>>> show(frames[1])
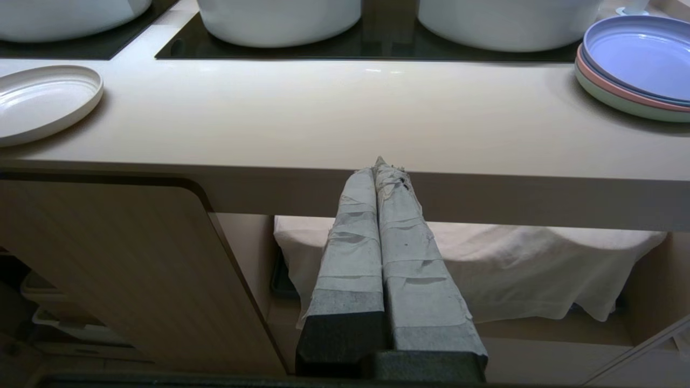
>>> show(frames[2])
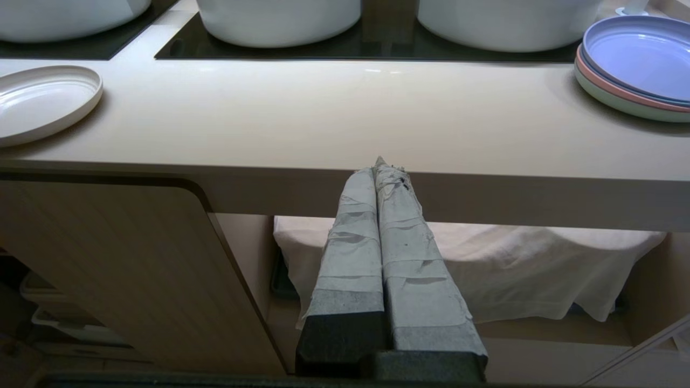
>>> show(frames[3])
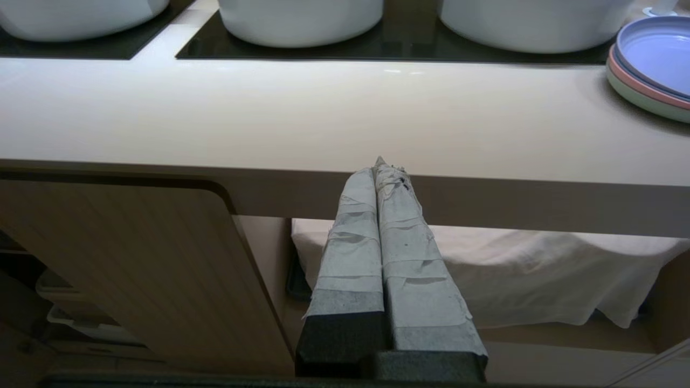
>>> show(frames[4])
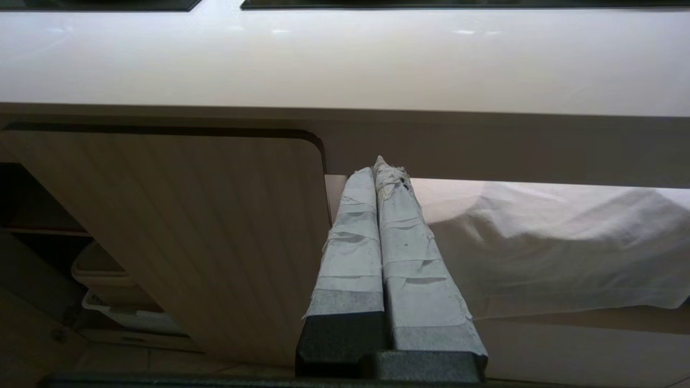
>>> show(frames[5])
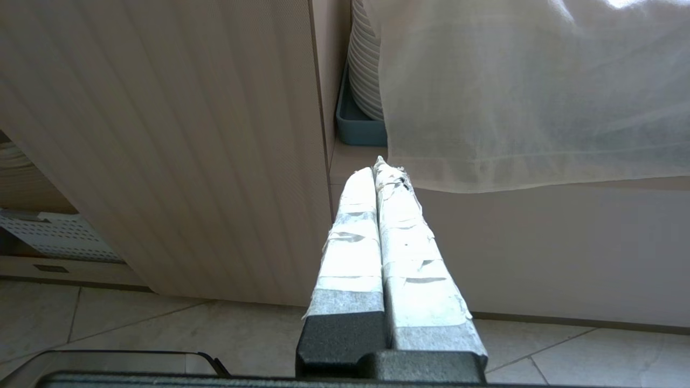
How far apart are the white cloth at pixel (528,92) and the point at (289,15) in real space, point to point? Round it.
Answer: 27 cm
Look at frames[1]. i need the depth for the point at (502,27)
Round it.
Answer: 54 cm
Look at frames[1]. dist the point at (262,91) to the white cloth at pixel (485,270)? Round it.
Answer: 52 cm
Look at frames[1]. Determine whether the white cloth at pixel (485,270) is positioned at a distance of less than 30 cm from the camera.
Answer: no
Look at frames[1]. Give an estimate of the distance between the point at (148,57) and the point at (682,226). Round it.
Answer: 83 cm
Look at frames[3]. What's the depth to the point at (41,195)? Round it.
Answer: 47 cm
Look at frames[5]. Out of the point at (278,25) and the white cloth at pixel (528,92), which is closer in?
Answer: the point at (278,25)
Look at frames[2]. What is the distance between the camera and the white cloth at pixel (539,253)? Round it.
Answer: 65 cm
